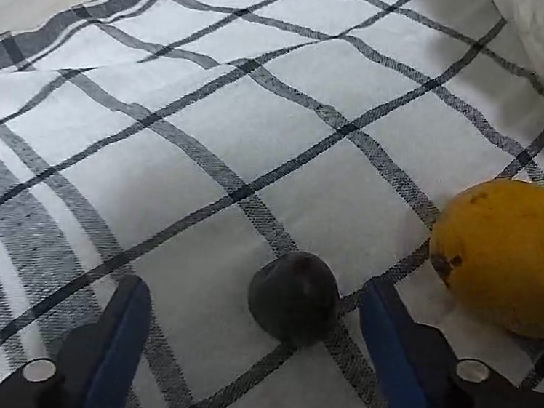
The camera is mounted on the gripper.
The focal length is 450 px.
Turning the camera which way, left or right, would succeed in moving the yellow mango toward the centre of the frame?
A. left B. right
B
If the two vertical halves of the frame changed places, would the yellow mango be found to the left of the centre line?
A. no B. yes
B
